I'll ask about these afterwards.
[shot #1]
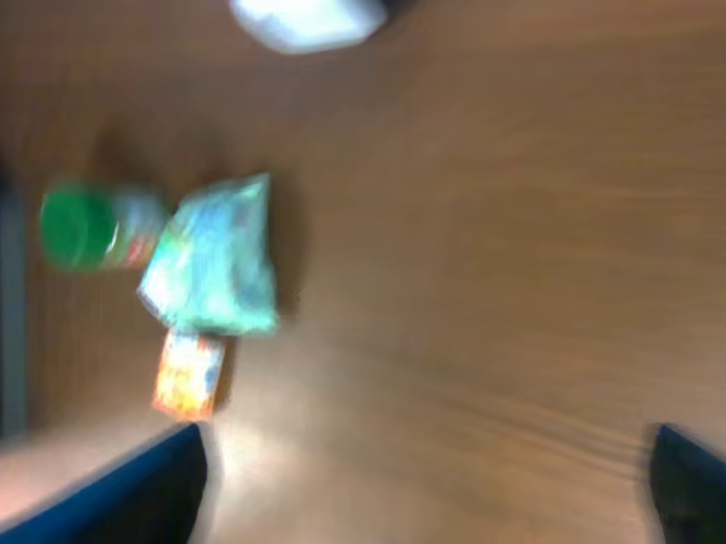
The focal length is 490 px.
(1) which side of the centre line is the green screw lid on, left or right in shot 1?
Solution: left
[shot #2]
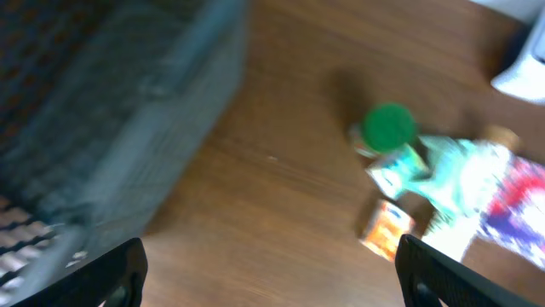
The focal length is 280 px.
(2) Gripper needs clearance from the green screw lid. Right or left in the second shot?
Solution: left
